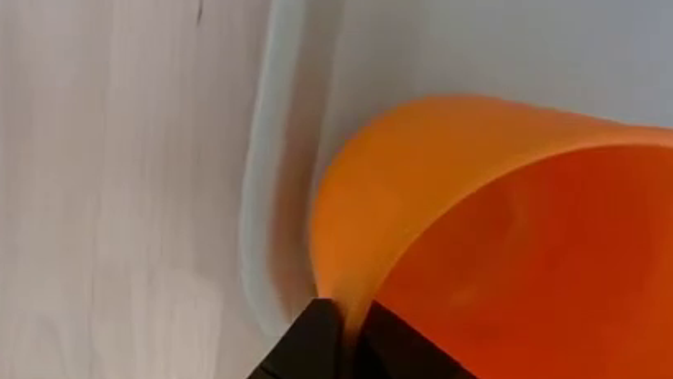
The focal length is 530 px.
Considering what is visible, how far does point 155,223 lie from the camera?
182mm

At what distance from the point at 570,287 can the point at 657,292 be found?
26 millimetres

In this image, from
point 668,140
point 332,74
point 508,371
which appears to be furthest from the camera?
point 332,74

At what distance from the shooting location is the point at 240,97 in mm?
177

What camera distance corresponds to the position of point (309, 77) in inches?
6.99

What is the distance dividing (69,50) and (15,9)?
0.021 meters

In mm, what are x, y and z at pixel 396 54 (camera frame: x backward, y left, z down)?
(-181, -19, -44)

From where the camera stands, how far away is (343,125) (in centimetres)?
18.2

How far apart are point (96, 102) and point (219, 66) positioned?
4.3 centimetres

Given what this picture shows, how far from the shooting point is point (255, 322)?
0.635 ft

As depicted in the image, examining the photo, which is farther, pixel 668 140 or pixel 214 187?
pixel 214 187

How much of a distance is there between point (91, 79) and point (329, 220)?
93mm

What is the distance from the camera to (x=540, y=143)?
0.306ft

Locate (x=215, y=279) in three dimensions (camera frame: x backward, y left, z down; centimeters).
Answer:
(-18.9, 4.4, 3.3)

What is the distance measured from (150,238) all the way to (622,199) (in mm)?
145

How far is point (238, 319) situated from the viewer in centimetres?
19.3

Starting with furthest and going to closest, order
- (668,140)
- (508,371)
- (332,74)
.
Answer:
(332,74), (508,371), (668,140)

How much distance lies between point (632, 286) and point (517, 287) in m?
0.037

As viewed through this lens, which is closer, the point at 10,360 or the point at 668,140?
the point at 668,140

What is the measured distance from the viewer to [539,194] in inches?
6.76

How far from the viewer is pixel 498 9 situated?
0.183 m

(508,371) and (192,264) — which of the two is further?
(192,264)

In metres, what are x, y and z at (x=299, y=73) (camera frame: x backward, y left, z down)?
(-0.176, 0.013, -0.038)
